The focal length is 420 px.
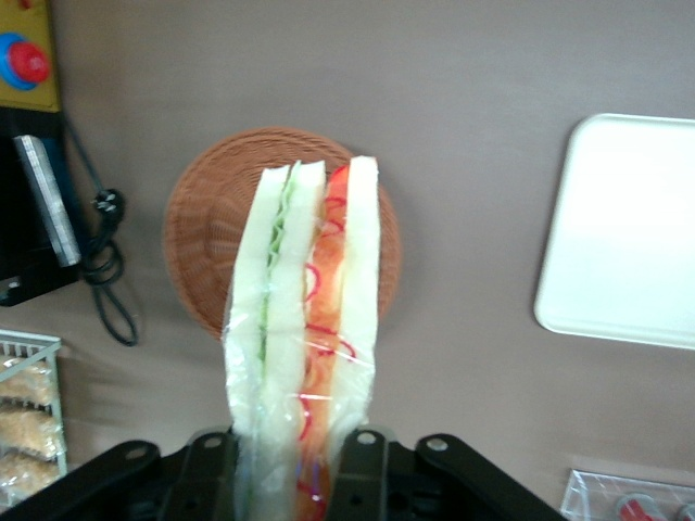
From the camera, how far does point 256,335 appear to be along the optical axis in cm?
13.9

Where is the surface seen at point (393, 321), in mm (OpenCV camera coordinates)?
(59, 76, 574)

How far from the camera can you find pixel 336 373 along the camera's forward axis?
134 millimetres

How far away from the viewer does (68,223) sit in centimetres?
54.2

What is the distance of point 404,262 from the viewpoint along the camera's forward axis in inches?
21.64

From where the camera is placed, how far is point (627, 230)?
50.2cm

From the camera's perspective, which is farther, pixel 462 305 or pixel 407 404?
pixel 407 404

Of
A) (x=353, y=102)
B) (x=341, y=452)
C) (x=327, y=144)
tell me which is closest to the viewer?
(x=341, y=452)

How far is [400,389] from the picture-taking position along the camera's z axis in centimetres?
59.9

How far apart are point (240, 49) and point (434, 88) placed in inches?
9.38

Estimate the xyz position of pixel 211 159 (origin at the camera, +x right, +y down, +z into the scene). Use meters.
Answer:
(-0.164, -0.126, 0.494)

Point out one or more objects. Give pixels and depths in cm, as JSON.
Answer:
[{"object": "sandwich", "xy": [303, 326], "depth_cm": 13.9}, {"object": "tray", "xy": [623, 233], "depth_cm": 50.4}]

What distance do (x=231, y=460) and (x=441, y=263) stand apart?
1.526ft

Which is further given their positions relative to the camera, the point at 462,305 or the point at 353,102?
the point at 462,305

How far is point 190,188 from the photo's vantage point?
0.508 meters

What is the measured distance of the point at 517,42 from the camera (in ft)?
1.532

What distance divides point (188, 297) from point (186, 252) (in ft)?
0.193

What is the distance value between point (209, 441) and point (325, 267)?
0.215 feet
